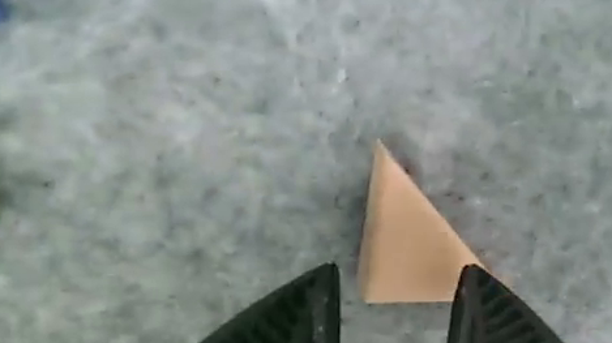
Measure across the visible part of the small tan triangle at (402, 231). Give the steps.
Actual size ≈ 2.1 cm
Edges: (359, 267), (432, 206)
Size in pixels = √((432 − 359)² + (267 − 206)²) = 95 px
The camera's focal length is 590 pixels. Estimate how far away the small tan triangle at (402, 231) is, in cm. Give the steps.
Distance = focal length × actual size / size in pixels = 590 × 2.1 / 95 = 13.0 cm
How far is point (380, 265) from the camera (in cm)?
12.6
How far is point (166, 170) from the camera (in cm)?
11.8
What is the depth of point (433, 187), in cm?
13.2
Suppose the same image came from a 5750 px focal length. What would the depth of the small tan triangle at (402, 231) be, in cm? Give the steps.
Distance = focal length × actual size / size in pixels = 5750 × 2.1 / 95 = 127.1 cm
